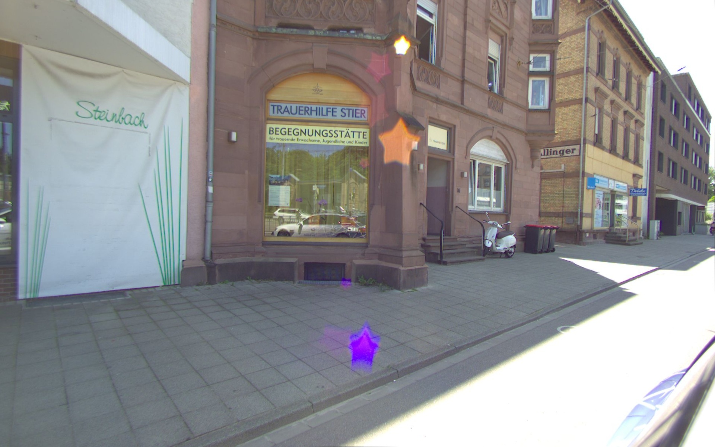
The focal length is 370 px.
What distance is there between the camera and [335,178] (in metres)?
7.78

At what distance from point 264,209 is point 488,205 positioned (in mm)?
8765

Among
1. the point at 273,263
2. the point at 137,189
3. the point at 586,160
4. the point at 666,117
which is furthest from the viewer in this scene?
the point at 666,117

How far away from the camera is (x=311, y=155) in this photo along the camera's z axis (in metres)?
7.82

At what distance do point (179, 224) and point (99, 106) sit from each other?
202cm

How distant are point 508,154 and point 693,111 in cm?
4371

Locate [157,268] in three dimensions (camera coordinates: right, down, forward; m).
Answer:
(-3.16, 0.76, 5.98)

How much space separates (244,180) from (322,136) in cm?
175

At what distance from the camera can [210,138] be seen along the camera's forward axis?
634 cm

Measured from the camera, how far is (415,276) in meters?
6.88

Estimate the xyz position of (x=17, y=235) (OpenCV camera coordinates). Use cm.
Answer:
(-444, 21, 489)

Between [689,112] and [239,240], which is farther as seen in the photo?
[689,112]

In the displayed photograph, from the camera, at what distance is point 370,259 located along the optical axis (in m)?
7.17

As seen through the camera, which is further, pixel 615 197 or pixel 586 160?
pixel 615 197

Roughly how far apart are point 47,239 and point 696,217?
2609 inches

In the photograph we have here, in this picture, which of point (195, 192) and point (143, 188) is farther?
point (195, 192)

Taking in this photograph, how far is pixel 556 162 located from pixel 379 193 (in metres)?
17.3

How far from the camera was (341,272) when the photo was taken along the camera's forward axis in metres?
7.29

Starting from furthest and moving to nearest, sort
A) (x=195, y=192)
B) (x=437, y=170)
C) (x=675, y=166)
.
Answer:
(x=675, y=166), (x=437, y=170), (x=195, y=192)

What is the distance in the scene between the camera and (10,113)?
15.8 feet

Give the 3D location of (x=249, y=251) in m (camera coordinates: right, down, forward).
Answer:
(-1.94, 0.58, 6.95)

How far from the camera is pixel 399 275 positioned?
21.9 feet

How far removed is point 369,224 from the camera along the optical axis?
7386mm
